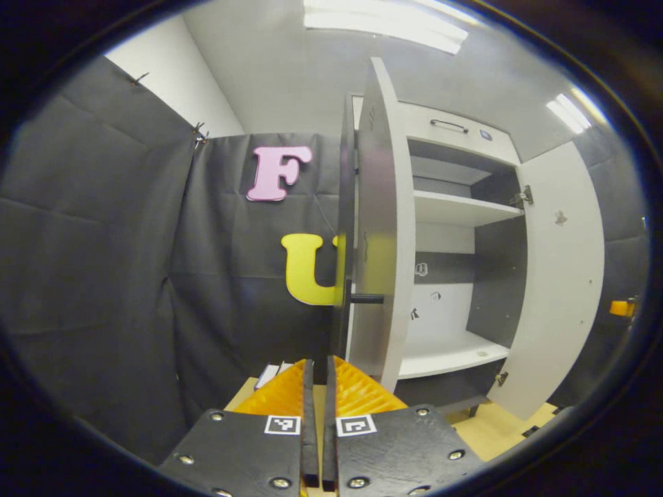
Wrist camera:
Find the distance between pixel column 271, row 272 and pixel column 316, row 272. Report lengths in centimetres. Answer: 15.2 centimeters
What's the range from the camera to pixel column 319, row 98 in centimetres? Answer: 149.7 centimeters
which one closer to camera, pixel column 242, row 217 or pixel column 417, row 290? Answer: pixel column 417, row 290
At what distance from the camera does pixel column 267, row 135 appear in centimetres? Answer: 83.8 centimeters
